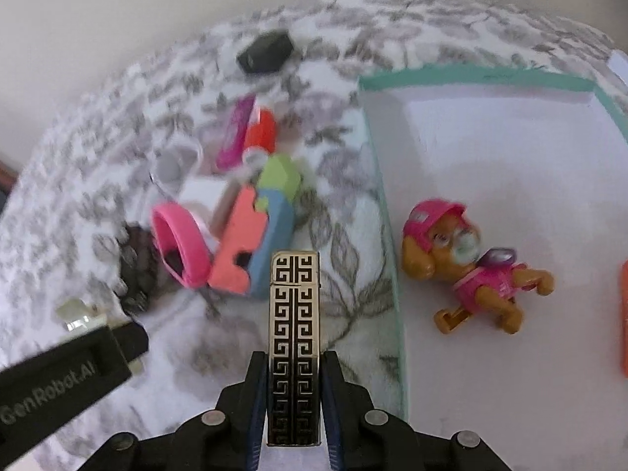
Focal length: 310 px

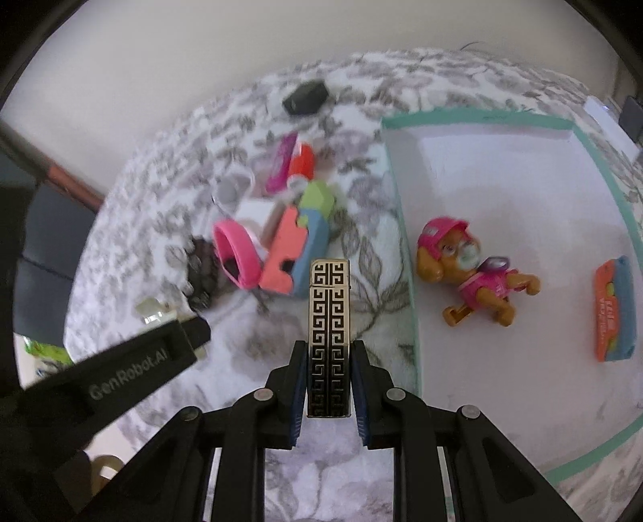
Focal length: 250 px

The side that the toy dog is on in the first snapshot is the right.
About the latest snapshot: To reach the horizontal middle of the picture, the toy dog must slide left.
